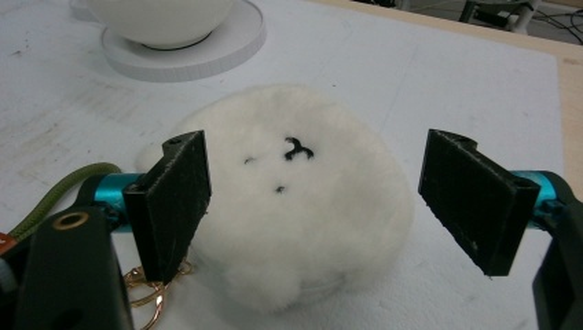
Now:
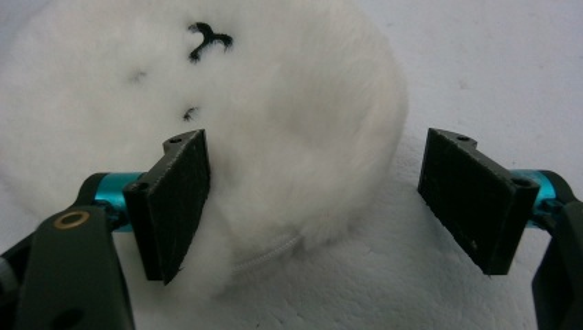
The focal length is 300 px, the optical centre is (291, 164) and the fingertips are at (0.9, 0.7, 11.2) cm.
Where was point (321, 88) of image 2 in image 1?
[366, 195]
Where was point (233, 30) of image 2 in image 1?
[315, 148]
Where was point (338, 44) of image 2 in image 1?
[379, 173]
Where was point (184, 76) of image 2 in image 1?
[281, 166]
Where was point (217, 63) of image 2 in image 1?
[303, 164]
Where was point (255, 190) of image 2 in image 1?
[322, 246]
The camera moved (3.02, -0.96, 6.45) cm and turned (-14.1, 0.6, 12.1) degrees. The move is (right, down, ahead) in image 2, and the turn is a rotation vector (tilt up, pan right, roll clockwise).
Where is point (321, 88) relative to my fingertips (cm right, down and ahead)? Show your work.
Same point in image 1: (366, 195)
Lens distortion: small
With the camera's turn undone = (366, 195) rotated by (14.1, -0.6, -12.1) degrees = (361, 105)
Disparity in x = 361 - 321 = 40 px
Pixels from centre = 361 - 291 = 70 px
Depth = (focal length * move right - pixels from centre * move ahead) / disparity = (300 * 3.02 - 70 * 6.45) / 40 = (906 - 451.5) / 40 = 454.5 / 40 = 11.4 cm
Right of the camera = (x - centre x) * depth / focal length = (321 - 291) * 11.4 / 300 = 1.1 cm
Down from the camera = (y - centre y) * depth / focal length = (88 - 164) * 11.4 / 300 = -2.9 cm
Offset = (right, down, depth) - fingertips = (1.1, -2.9, 11.4) - (0.9, 0.7, 11.2) = (0.2, -3.6, 0.2) cm
If I closed now, would that point be between the fingertips? no
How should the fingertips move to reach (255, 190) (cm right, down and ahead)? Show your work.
Same point in image 1: (322, 246)
Lens distortion: small
With the camera's turn undone = (322, 246) rotated by (14.1, -0.6, -12.1) degrees = (326, 163)
Disparity in x = 326 - 255 = 71 px
Pixels from centre = 326 - 291 = 35 px
Depth = (focal length * move right - pixels from centre * move ahead) / disparity = (300 * 3.02 - 35 * 6.45) / 71 = (906 - 225.75) / 71 = 680.25 / 71 = 9.6 cm
Right of the camera = (x - centre x) * depth / focal length = (255 - 291) * 9.6 / 300 = -1.2 cm
Down from the camera = (y - centre y) * depth / focal length = (190 - 164) * 9.6 / 300 = 0.8 cm
Offset = (right, down, depth) - fingertips = (-1.2, 0.8, 9.6) - (0.9, 0.7, 11.2) = (-2.1, 0.1, -1.6) cm
If I closed now, would that point be between the fingertips? maybe
